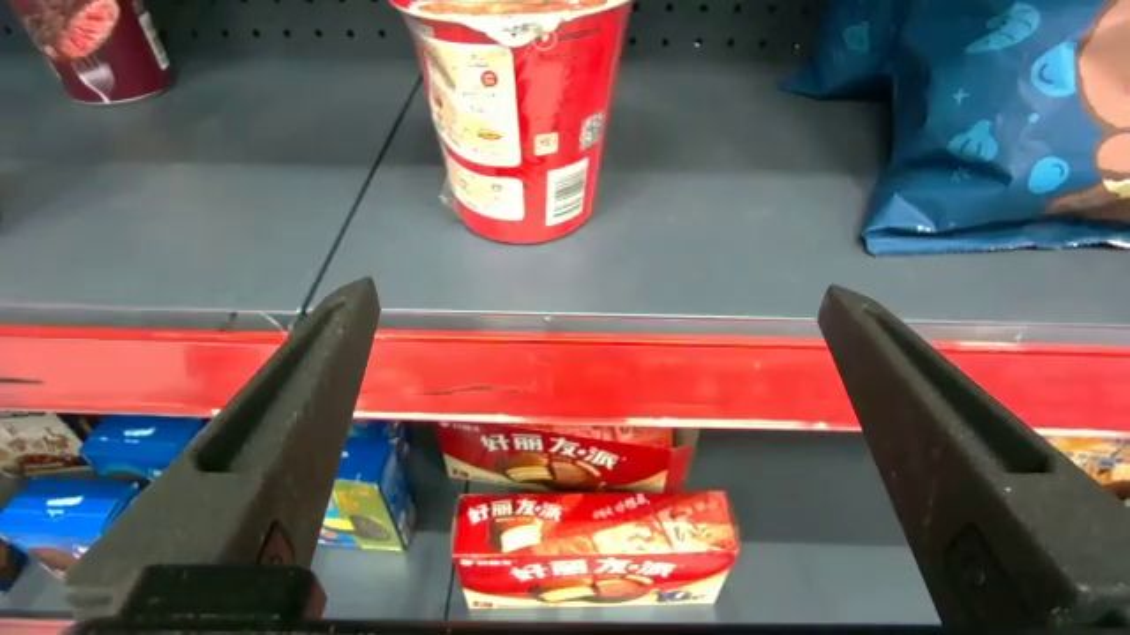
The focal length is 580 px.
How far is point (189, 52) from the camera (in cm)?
44.7
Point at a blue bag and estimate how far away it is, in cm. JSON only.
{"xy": [1007, 177], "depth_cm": 23.9}
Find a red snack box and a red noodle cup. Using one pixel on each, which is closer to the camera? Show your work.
Red snack box: at (551, 549), depth ≈ 45.4 cm
Red noodle cup: at (519, 59), depth ≈ 20.6 cm
Comparison: 20.6 < 45.4
Answer: red noodle cup
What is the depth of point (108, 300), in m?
0.254
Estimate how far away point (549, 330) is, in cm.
24.3
